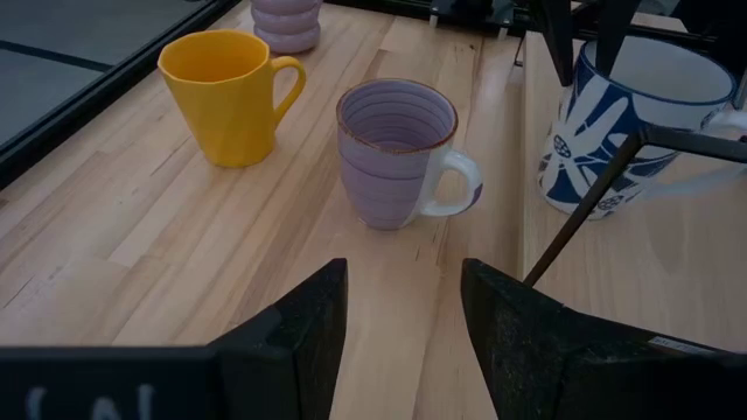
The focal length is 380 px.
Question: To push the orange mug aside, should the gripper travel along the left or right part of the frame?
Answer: Left

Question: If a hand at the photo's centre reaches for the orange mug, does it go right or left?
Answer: Left

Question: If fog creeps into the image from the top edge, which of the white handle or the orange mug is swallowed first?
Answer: The orange mug

